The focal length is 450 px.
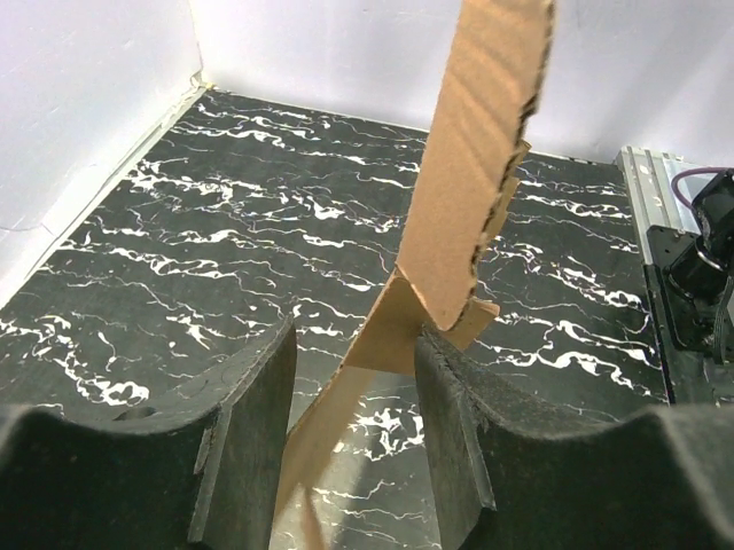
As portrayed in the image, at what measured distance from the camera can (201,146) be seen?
0.676 m

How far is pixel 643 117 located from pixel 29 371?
0.876 m

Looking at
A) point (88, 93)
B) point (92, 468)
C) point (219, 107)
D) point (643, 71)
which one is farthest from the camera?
point (219, 107)

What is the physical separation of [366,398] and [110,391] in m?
0.245

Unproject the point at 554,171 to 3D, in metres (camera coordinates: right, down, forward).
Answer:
(0.302, -0.165, 0.689)

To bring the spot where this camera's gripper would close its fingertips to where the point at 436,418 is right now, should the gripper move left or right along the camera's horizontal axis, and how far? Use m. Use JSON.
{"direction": "right", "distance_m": 0.020}

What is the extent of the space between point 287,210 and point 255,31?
1.150 feet

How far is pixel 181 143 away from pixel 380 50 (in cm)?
33.8

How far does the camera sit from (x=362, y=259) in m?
0.550

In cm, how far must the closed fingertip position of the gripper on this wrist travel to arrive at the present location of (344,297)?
36.2

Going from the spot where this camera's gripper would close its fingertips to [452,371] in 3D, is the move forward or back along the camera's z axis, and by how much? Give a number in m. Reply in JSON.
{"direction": "back", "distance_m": 0.051}

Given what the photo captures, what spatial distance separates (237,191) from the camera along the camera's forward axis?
61.5 cm

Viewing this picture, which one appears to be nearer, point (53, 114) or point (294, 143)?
point (53, 114)

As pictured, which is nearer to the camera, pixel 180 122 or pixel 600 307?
pixel 600 307

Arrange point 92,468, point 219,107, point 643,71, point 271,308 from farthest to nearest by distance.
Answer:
1. point 219,107
2. point 643,71
3. point 271,308
4. point 92,468

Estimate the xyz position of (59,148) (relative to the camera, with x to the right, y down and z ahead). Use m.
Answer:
(-0.371, -0.161, 0.549)

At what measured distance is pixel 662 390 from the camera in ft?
1.509

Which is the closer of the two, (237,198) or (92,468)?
(92,468)

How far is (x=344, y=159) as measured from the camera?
67.5cm

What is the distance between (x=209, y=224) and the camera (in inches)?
22.54

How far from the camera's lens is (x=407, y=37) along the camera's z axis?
0.671m

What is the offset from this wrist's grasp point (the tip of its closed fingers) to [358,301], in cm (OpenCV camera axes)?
(0.1, 0.8, 36.0)

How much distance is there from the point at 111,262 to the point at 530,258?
1.671 ft

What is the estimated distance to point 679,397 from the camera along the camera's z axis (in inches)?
18.06

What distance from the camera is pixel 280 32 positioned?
0.720 metres

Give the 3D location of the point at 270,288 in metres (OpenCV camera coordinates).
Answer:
(-0.101, 0.012, 0.514)

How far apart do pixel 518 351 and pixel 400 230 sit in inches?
8.27
